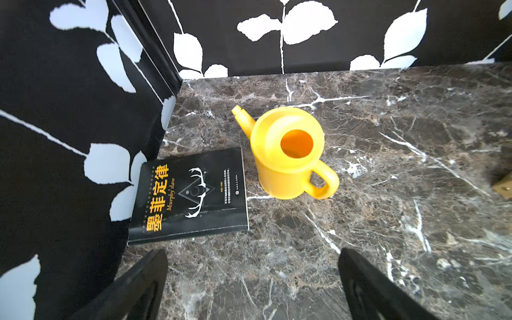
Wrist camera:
Input: Compute the distance along the gripper's forward axis from the finger tips to the black book. Give it in centimeters. Tell me briefly.
Output: The black book: 18.8 cm.
Input: What's the horizontal offset of the yellow watering can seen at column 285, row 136 from the tool tip in this view (centimeters)? Tell me briefly.
Output: 4.5 cm to the right, roughly.
Input: What distance is the yellow watering can from the camera at (centimeters)? Tell me briefly.
Output: 23.8 cm from the camera.
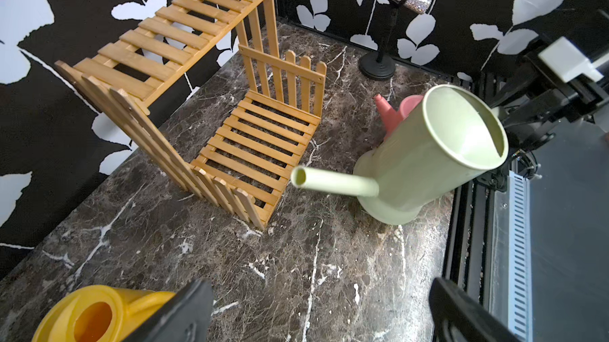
Input: Compute the distance along the gripper's forward axis from the finger tips to the pale green watering can. Give it in centimeters. Tell me briefly.
Output: The pale green watering can: 16.3 cm.
Input: What's the horizontal offset of the pale green watering can from the tool tip in this view (centimeters)? Tell me briefly.
Output: 13.8 cm to the right, roughly.
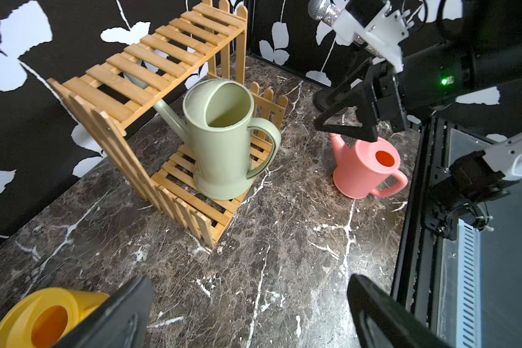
Input: Compute the distance along the gripper's forward axis from the finger tips to the pale green watering can. Give it in centimeters. Tell me briefly.
Output: The pale green watering can: 31.4 cm.
Input: What's the horizontal offset of the pale green watering can from the tool tip in this view (centimeters)? Tell me briefly.
Output: 5.4 cm to the left, roughly.
